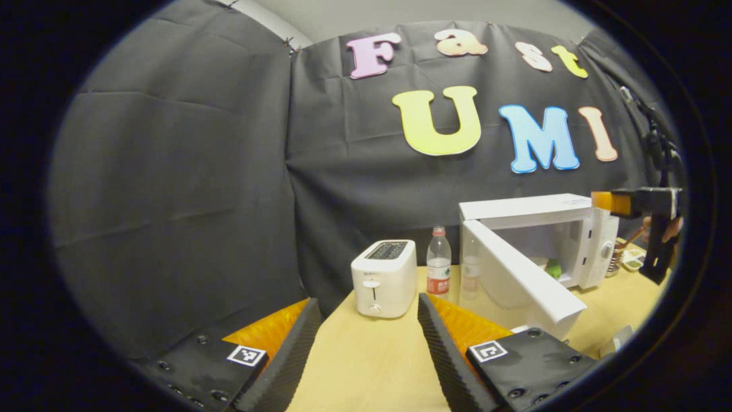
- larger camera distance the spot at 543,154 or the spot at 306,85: The spot at 306,85
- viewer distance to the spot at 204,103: 50.0 cm
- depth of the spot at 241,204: 65.2 cm
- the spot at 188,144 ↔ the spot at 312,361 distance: 74.0 cm
